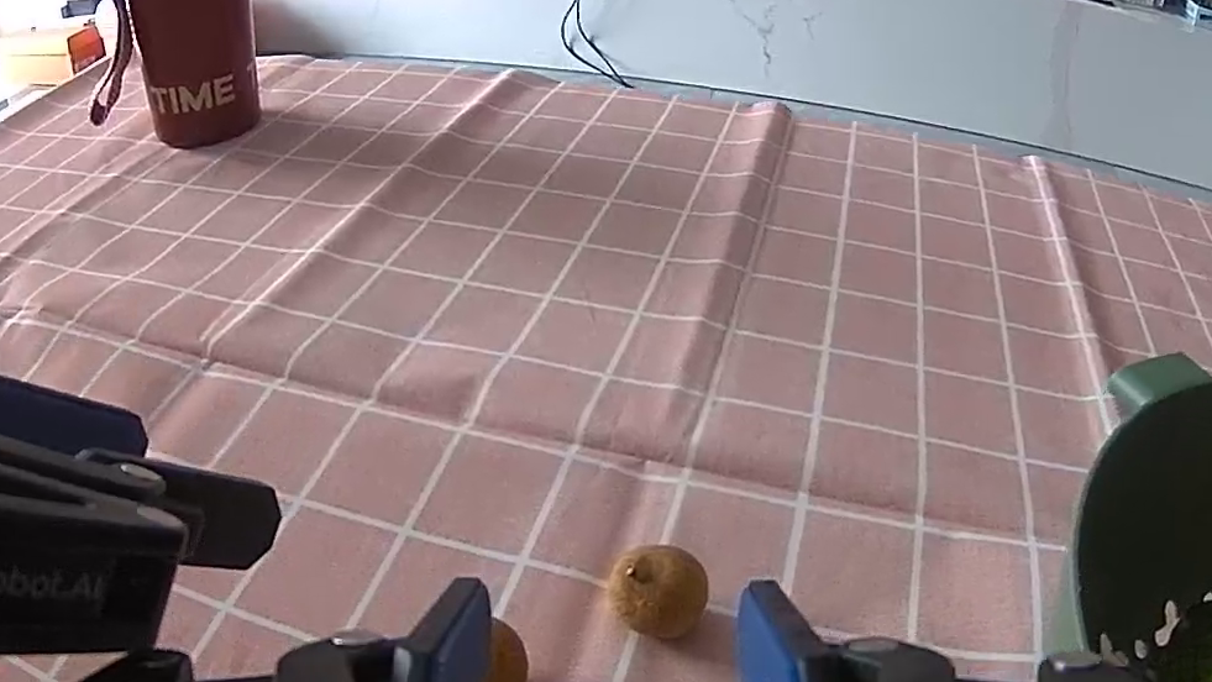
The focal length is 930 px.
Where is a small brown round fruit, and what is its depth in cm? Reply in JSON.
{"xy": [655, 587], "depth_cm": 24.3}
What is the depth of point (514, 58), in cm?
178.7
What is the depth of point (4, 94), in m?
1.82
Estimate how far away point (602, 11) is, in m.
1.69
